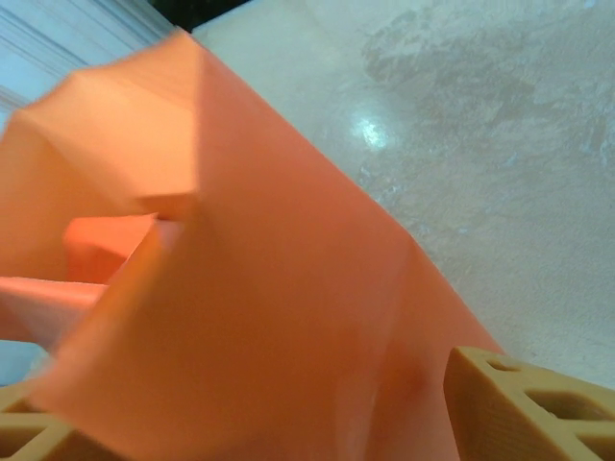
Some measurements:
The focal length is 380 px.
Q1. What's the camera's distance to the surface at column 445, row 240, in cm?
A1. 24.0 cm

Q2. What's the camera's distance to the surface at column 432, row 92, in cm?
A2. 29.0 cm

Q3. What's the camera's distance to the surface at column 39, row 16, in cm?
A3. 56.7 cm

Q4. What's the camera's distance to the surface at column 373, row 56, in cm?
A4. 34.8 cm

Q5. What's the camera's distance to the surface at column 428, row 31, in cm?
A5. 31.8 cm

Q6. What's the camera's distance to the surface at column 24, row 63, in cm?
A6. 56.1 cm

